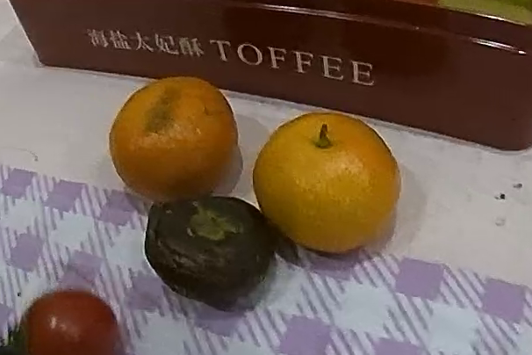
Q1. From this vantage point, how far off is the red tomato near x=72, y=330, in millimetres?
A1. 134

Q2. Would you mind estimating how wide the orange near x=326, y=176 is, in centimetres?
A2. 4.1

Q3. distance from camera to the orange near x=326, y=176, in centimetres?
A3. 14.2

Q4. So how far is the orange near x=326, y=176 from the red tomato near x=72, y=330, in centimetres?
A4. 7.9

